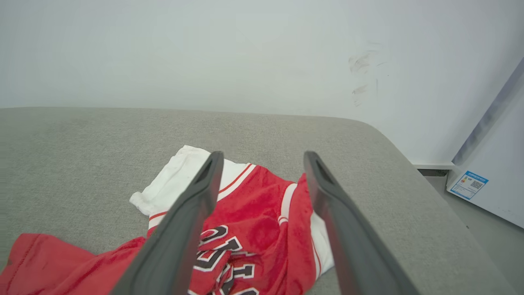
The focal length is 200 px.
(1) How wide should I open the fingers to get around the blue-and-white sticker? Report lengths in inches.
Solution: 3.9 in
